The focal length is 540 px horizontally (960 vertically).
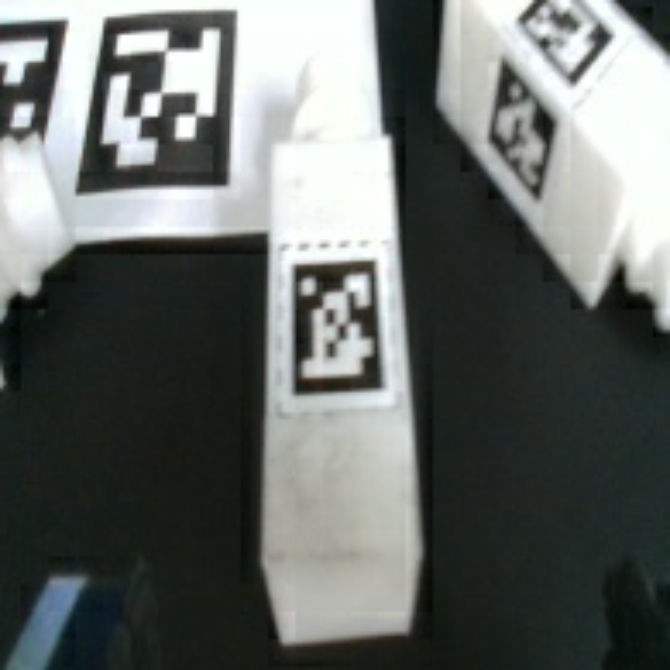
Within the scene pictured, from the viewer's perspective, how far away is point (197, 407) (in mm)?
148

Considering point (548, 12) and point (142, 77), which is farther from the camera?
point (142, 77)

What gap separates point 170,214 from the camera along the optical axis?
0.17 meters

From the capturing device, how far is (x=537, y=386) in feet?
0.48

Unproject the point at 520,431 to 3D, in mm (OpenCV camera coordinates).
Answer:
(49, 14, 142)

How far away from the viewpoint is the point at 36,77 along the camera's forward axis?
18.9cm

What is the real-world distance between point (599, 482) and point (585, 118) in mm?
53

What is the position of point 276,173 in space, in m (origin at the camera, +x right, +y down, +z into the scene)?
(-0.014, -0.022, 0.133)

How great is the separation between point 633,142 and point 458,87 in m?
0.05

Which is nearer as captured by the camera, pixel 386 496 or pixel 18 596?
pixel 386 496

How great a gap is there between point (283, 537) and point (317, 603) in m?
0.01

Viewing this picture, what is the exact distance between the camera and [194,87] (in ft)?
0.61

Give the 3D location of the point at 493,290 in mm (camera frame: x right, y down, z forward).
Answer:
(46, -7, 157)

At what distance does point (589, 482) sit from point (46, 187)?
0.483ft

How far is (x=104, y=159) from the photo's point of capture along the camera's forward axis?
6.97 inches

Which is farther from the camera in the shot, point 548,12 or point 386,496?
point 548,12

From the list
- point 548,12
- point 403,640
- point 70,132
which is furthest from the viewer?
point 70,132

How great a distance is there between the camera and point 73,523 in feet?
0.46

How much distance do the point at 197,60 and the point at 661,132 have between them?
14.4cm

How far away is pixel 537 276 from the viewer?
6.23 inches

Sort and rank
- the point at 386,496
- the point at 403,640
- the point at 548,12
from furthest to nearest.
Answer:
1. the point at 548,12
2. the point at 403,640
3. the point at 386,496

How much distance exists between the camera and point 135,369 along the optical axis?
0.501ft

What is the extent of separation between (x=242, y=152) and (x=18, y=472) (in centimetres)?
8.1
